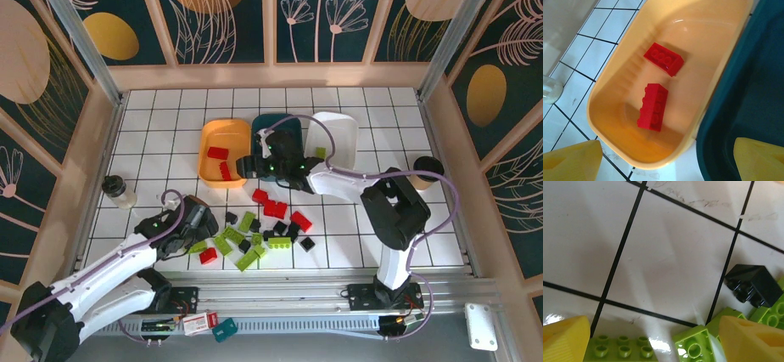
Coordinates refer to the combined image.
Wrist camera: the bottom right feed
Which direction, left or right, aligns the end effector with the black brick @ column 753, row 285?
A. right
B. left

A.

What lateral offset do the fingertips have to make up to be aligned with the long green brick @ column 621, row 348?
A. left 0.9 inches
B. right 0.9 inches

A.

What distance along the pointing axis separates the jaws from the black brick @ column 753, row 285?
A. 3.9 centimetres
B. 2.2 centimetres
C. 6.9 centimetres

A.

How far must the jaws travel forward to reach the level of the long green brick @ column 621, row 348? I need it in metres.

0.009 metres

